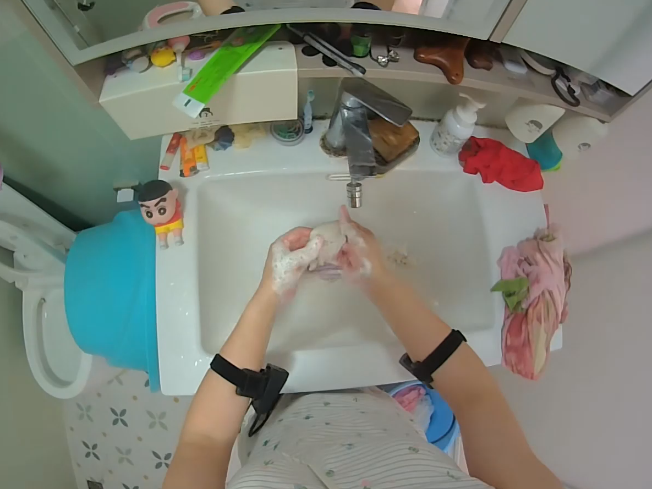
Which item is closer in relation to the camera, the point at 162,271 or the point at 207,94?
the point at 207,94

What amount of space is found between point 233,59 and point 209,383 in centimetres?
37.8

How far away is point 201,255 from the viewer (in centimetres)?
55.4

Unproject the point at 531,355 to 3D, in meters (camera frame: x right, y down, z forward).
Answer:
(0.363, 0.180, 0.487)

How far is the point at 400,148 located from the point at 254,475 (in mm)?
538

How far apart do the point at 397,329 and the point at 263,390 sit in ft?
0.65

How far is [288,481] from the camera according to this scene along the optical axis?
9.27 inches

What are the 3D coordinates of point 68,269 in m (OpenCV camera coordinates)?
(-0.568, 0.047, 0.594)

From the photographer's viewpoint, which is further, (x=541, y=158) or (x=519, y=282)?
(x=541, y=158)

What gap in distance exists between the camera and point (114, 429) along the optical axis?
1.11 metres

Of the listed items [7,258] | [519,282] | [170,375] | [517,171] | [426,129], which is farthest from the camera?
[7,258]

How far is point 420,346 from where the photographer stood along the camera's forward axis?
0.42m

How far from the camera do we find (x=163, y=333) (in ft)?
1.67

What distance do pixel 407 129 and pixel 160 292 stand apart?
515mm

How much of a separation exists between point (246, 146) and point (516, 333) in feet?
1.96

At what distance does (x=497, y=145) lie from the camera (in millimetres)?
604

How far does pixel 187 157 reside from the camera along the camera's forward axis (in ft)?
1.86

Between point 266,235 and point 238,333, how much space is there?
0.732 feet

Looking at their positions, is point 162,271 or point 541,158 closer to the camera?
point 162,271

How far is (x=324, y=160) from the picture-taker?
2.033ft

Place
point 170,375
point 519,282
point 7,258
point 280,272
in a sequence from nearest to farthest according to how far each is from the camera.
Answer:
point 280,272 → point 170,375 → point 519,282 → point 7,258

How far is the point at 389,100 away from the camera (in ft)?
1.48

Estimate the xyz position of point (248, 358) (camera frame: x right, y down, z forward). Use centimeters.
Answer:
(-9.6, 14.3, 40.2)
